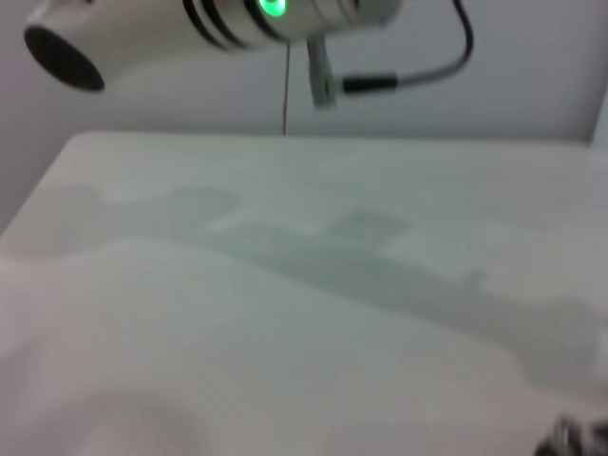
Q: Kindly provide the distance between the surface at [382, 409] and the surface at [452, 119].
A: 44.7 centimetres
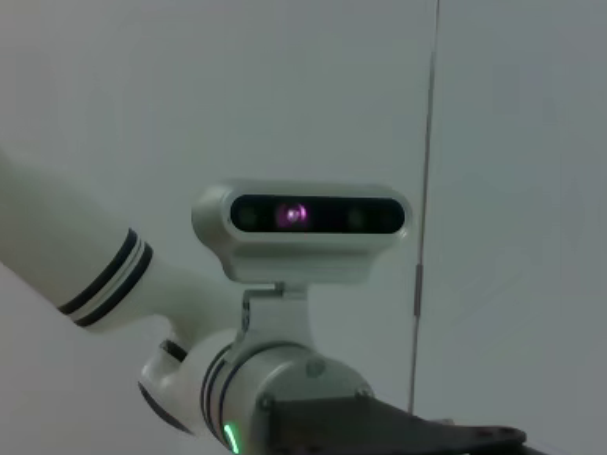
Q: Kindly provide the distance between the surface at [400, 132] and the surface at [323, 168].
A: 6.5 centimetres
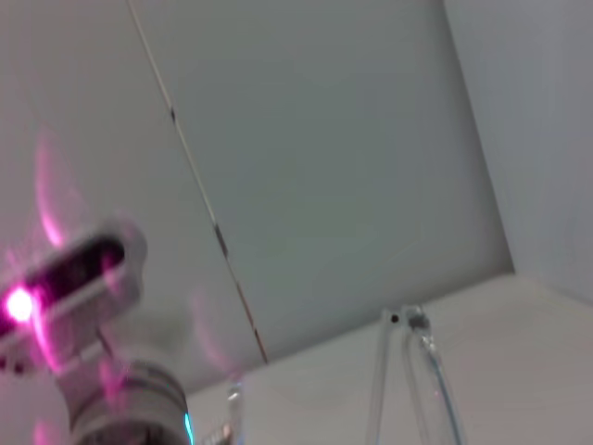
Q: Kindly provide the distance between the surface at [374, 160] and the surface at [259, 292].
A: 21.7 centimetres
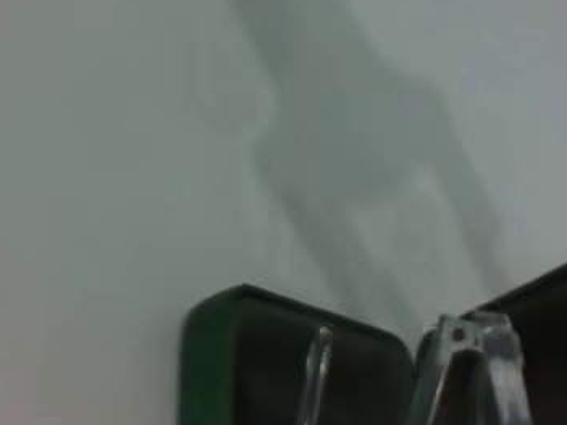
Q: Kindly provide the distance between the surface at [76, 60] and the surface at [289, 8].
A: 8.5 centimetres
